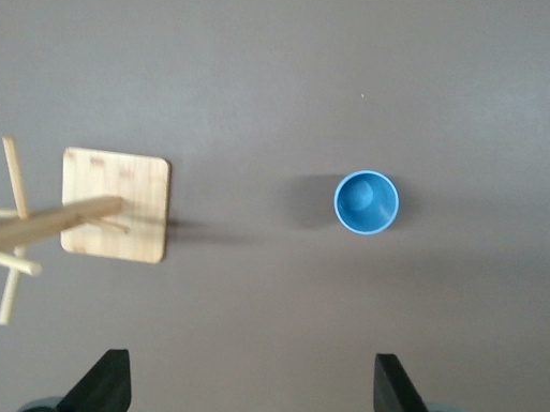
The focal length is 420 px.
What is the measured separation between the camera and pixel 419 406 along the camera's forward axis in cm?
11.4

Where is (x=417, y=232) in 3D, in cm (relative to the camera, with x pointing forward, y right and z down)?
(61.9, 21.4, 4.0)

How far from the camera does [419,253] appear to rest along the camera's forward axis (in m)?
0.62

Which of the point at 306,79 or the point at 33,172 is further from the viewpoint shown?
the point at 33,172

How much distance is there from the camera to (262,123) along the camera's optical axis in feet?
2.01

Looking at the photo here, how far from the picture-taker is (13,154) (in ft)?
1.28

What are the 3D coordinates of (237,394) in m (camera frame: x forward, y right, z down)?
(0.671, -0.062, 0.310)

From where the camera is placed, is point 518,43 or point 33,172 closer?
point 518,43

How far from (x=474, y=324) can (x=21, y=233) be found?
0.62 meters

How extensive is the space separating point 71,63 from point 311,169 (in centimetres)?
38.9

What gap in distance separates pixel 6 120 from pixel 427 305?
704 millimetres

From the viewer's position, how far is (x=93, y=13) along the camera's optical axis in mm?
610

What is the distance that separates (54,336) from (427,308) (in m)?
0.60

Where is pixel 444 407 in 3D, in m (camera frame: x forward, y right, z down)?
(0.650, 0.272, 0.324)

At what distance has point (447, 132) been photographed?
0.60 metres

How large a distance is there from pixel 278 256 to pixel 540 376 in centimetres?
45.4

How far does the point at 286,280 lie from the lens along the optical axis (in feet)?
2.10

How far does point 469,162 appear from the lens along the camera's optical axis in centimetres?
60.2

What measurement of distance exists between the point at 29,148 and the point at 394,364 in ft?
2.20

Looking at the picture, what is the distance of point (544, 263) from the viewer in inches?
24.10
